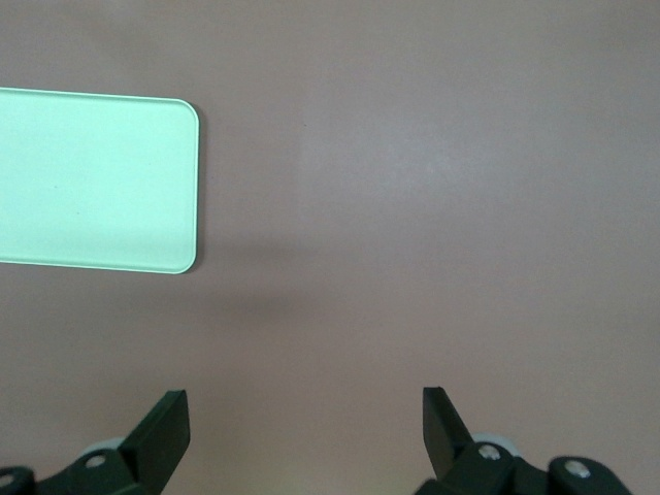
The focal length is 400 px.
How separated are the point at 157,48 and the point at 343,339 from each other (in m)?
0.529

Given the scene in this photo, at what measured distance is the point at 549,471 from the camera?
0.099 meters

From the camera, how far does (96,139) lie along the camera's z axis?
0.606 m

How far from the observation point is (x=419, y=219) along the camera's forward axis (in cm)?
61.7

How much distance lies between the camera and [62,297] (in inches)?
25.42

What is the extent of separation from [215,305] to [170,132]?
27.7cm

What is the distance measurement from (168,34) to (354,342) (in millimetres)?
549

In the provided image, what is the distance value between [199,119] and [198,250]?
7.91 inches

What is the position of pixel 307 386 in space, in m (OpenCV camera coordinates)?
(-0.041, 0.227, 0.659)

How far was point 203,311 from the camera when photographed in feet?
2.115

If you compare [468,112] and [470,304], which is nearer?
[468,112]

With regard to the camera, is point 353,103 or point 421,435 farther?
point 421,435

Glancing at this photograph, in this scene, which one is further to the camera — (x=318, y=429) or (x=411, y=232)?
(x=318, y=429)

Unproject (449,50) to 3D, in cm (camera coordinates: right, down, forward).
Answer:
(17.1, -29.3, 58.2)

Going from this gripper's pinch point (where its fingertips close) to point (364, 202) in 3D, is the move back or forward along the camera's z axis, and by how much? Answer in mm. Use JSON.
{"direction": "forward", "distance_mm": 452}

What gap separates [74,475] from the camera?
0.098 metres

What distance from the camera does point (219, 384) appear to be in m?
0.661

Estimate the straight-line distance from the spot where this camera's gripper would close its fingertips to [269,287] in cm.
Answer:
48.1

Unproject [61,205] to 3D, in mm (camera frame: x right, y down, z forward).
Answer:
(-425, -68, 620)

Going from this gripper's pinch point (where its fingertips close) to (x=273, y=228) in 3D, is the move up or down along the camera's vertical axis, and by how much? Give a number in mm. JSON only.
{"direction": "up", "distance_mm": 92}

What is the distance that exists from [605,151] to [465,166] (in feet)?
0.696

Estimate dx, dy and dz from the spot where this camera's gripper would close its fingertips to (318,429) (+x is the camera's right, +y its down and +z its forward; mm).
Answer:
(-14, 244, 505)

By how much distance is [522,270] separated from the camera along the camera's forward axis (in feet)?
2.051

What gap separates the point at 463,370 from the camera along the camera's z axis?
0.650 m

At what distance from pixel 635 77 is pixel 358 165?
0.426 meters
